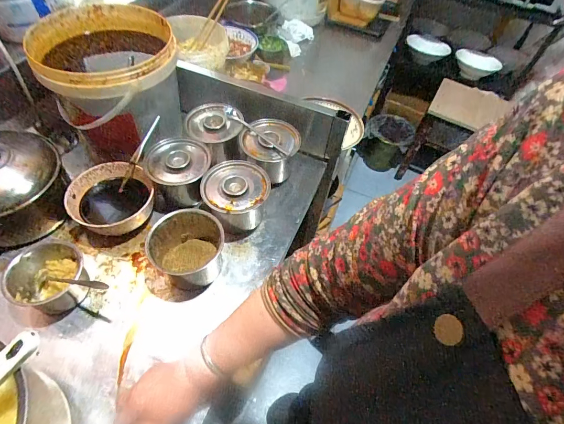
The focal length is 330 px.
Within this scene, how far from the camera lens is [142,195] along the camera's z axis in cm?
64.6

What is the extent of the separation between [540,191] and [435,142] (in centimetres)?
167.1

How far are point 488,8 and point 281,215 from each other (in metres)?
1.603

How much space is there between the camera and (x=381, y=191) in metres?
1.838

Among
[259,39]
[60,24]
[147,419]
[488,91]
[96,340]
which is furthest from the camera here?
[488,91]

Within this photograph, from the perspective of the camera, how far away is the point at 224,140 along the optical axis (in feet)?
2.118

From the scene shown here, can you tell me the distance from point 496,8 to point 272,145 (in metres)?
1.542

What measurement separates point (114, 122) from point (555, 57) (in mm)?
1769

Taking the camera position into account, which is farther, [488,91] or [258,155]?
[488,91]

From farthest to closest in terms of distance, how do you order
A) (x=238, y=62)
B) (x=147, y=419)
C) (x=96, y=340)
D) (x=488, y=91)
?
1. (x=488, y=91)
2. (x=238, y=62)
3. (x=96, y=340)
4. (x=147, y=419)

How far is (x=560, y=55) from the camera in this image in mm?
1415

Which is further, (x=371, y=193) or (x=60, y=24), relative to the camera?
(x=371, y=193)

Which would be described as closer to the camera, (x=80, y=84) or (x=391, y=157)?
(x=80, y=84)

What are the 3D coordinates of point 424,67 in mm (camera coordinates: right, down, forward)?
(731, -742, 1684)

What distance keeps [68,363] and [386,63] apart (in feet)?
5.551

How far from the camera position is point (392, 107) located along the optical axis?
1.801 meters

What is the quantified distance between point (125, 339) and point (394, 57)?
165.9 cm

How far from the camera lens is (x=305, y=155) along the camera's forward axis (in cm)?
75.9

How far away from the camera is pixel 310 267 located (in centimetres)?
32.1

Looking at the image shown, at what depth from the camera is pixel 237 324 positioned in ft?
1.198

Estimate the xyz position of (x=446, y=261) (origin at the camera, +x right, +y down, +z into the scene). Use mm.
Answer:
(90, 27, 179)

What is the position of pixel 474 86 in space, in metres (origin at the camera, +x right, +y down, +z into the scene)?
(0.887, -0.577, 1.514)

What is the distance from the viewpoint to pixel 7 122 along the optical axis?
0.673 metres
